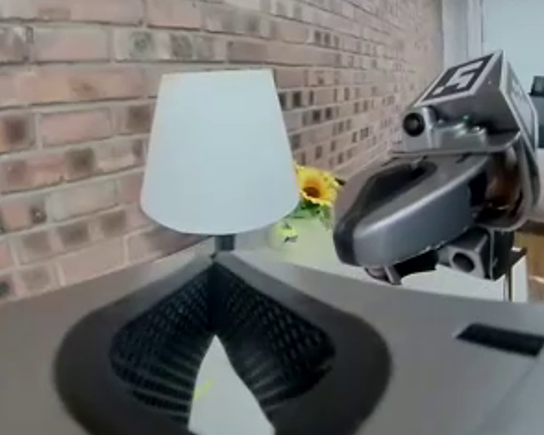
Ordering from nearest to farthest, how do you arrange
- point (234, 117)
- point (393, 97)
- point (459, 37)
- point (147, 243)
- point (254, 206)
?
point (234, 117) → point (254, 206) → point (147, 243) → point (393, 97) → point (459, 37)

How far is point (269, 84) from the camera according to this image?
0.974 feet

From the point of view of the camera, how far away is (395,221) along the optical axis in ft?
0.465

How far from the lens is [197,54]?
17.13 inches

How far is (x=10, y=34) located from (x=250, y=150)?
35.0cm

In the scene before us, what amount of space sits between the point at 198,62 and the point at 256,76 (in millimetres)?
243

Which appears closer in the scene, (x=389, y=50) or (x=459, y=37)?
(x=389, y=50)

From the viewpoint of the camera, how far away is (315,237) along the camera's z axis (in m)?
0.655

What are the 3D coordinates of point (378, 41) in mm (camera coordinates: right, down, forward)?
(521, -739, 1089)

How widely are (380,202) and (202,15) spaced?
473mm

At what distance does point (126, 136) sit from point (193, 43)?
213mm

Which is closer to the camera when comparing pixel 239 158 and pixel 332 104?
pixel 239 158

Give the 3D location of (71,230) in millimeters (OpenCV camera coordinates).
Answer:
(-310, 42, 385)

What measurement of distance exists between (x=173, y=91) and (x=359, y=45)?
971mm

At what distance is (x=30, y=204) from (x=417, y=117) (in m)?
0.475

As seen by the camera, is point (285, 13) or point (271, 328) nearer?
point (271, 328)

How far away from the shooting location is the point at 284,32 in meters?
0.596

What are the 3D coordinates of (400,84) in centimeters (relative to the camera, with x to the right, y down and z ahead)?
(78.1, -70.9, 148.5)

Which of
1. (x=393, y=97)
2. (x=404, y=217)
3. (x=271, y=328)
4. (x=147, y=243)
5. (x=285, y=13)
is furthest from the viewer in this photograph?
(x=393, y=97)

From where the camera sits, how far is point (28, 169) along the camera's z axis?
0.298 metres

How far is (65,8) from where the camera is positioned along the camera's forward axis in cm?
23.6

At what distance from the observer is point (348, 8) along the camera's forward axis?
0.817m

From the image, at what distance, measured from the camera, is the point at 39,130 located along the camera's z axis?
288 mm
